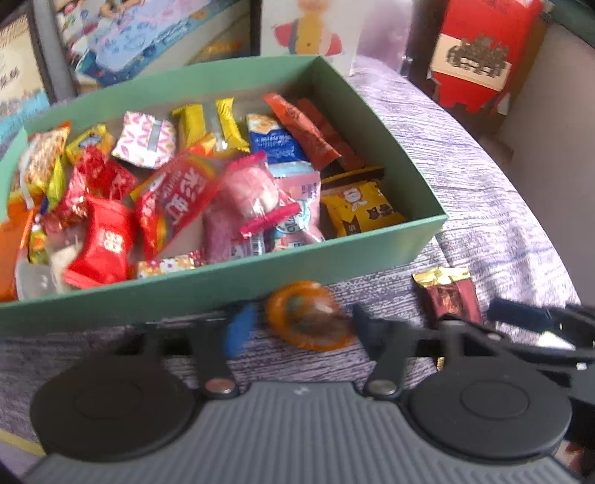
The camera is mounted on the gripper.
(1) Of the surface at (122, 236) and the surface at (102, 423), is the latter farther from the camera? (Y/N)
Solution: N
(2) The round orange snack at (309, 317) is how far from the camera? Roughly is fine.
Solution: It's 14 cm away.
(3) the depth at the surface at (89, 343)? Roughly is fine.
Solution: I'd estimate 14 cm.
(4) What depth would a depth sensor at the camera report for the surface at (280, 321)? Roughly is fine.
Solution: It's about 15 cm away.
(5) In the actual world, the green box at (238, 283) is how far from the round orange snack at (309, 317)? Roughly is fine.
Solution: My estimate is 4 cm.
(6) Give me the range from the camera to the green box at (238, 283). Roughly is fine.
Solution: Looks like 13 cm.
